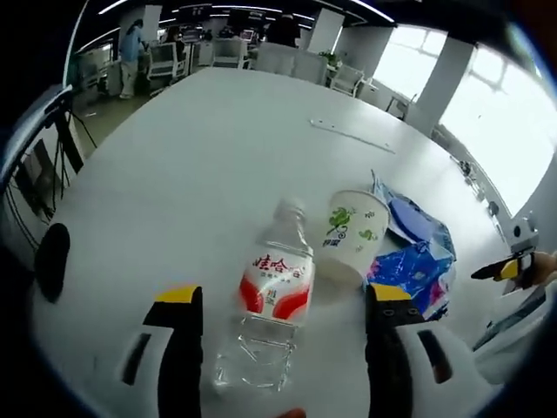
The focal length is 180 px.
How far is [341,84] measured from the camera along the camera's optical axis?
2.579 metres

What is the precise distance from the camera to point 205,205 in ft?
0.647

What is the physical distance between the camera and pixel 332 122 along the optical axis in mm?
458

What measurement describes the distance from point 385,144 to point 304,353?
570mm

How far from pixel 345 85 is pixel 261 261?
11.350ft

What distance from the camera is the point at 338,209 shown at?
171mm

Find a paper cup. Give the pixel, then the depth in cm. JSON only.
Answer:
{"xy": [356, 228], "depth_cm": 15.0}

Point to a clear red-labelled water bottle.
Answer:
[271, 306]

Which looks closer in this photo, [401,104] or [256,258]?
[256,258]

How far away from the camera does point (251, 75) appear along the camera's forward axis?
654 millimetres

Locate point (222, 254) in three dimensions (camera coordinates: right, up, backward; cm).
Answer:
(-6.0, -4.6, -16.8)

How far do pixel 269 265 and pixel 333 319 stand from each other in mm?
99

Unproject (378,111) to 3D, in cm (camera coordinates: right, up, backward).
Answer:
(51.3, 52.0, -81.1)

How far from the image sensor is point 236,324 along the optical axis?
0.130m

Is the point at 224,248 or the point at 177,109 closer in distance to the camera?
the point at 224,248

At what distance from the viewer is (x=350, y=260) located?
5.34 inches

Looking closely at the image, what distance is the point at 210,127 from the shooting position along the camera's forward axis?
0.302 meters

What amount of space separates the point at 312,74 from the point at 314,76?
0.021 meters

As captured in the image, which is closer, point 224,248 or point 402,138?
point 224,248
